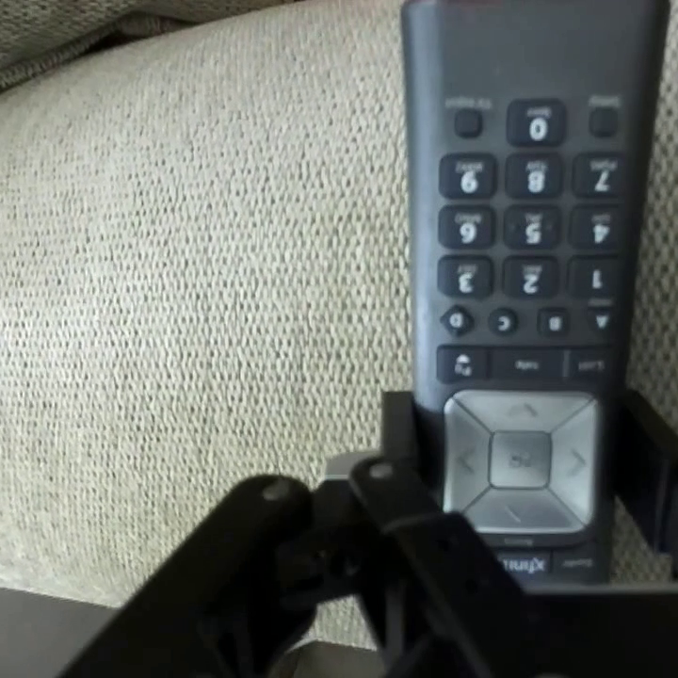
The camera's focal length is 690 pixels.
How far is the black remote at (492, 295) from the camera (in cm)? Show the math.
Real size ≈ 4.4 cm
Edges: (413, 295), (633, 295)
Size in the image = 633 − 413 = 220 px
Distance from the camera = focal length × real size ÷ size in the image = 690 × 4.4 ÷ 220 = 13.8 cm
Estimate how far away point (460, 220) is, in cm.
13.6
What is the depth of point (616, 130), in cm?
12.8
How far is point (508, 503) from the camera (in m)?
0.152
